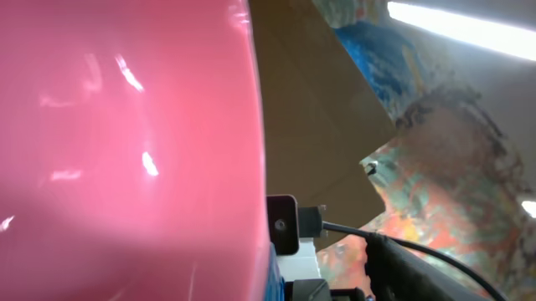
The pink scoop at (80, 79): still ahead of the fingertips after they advance 4 centimetres in the direction they face?
A) Yes
B) No
A)

What's the left-right separation from the fingertips to the pink scoop at (80, 79)?
A) left: 10.1 centimetres
B) right: 10.1 centimetres
A)

